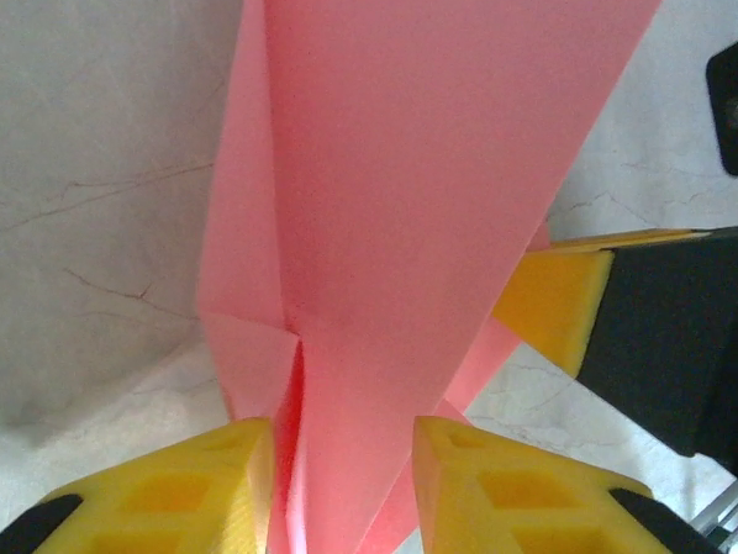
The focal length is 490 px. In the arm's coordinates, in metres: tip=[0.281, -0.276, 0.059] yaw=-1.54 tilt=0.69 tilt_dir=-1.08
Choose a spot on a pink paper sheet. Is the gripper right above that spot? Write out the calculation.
Pink paper sheet: at (368, 202)
Spot straight below the gripper: (260, 384)
Offset right in the image ≈ 0.023 m
Offset up in the image ≈ 0.044 m
Image right, in the arm's axes = (cos(yaw), sin(yaw)) = (cos(-1.54), sin(-1.54)) = (0.031, -1.000)
Image up, in the arm's axes = (-sin(yaw), cos(yaw)) = (1.000, 0.031)
Move = offset right × image right + offset up × image up = 0.023 × (0.031, -1.000) + 0.044 × (1.000, 0.031) = (0.045, -0.022) m
Goal = tip + move = (0.281, -0.276) + (0.045, -0.022) = (0.326, -0.298) m
Distance to move = √(0.045² + (-0.022)²) = 0.050 m
Lined up (within 0.02 m)? 0.050 ≥ 0.02, so no
